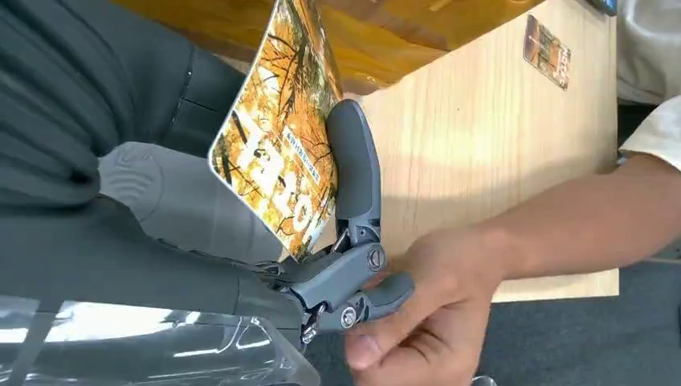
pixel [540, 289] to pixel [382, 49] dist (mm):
297
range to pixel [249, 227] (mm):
186
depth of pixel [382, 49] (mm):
181
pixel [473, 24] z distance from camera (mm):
156
